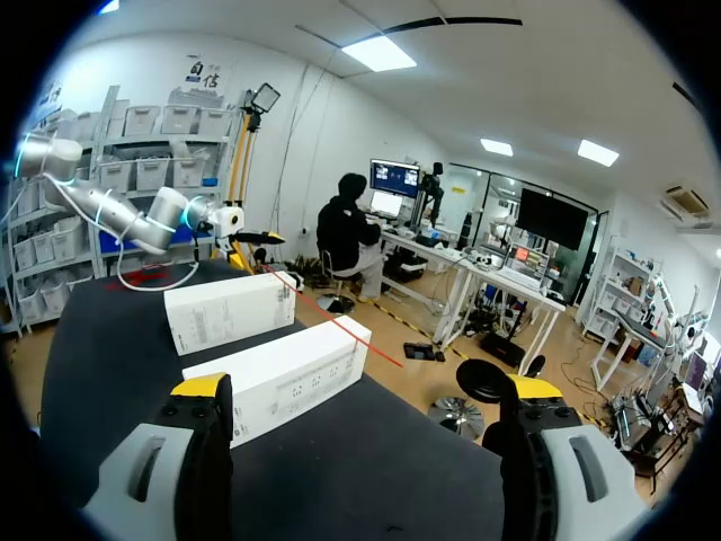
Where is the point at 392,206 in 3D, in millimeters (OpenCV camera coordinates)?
(278, -749, 2500)

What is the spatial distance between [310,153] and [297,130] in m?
0.366

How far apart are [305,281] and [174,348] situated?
2.272 meters

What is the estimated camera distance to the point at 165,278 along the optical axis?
0.545m

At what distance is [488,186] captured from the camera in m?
5.177

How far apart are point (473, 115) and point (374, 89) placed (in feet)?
4.987

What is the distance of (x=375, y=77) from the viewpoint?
226.5cm

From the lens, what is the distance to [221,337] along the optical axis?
0.394 meters

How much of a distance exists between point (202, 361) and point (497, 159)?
19.724 feet

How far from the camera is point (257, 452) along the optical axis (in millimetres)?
226

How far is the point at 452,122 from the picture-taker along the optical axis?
10.712 ft

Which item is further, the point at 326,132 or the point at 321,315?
the point at 326,132

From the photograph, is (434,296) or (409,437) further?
(434,296)

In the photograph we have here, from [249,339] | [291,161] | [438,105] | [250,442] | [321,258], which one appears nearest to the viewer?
[250,442]

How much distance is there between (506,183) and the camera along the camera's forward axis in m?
4.991

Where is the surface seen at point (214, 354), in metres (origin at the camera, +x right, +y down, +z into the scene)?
(-0.291, 0.150, 0.369)

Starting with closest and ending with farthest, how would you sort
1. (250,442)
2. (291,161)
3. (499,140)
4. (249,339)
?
(250,442), (249,339), (291,161), (499,140)

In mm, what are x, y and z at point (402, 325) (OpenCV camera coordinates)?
(330, 455, 2149)

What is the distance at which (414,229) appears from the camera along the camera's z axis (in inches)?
83.25

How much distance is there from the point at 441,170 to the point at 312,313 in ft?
8.807

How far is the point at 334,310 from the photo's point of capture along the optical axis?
2.223 meters

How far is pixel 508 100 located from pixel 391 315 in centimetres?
287.3
